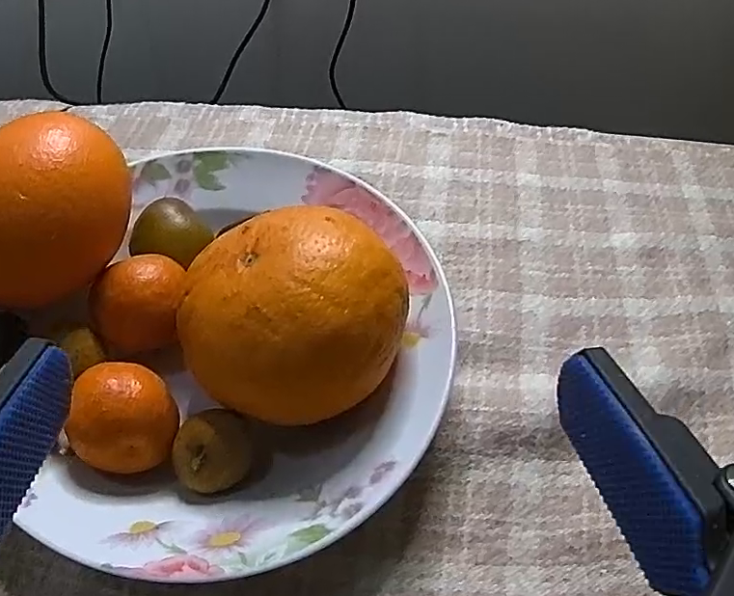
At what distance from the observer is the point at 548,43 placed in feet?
1.324

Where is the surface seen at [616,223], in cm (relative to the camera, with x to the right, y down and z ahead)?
(12.2, -3.2, 27.0)

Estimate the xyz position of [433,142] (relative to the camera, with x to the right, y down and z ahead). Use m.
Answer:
(0.036, -0.081, 0.306)

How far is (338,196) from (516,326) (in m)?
0.089

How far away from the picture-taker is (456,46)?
416mm

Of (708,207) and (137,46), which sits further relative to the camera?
(137,46)

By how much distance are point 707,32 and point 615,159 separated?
19.3cm

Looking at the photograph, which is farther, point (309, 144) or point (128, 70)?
point (128, 70)

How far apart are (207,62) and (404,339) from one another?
1.154 feet

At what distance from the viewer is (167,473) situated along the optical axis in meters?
0.183

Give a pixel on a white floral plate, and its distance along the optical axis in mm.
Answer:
(209, 566), 145 mm

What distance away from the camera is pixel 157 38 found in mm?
434

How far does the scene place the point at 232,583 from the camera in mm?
168

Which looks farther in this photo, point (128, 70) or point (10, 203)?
point (128, 70)

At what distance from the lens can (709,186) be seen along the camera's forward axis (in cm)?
28.7

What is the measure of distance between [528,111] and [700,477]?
0.421 meters

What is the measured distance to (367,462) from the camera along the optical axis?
0.564ft

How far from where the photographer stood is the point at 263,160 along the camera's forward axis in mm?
245
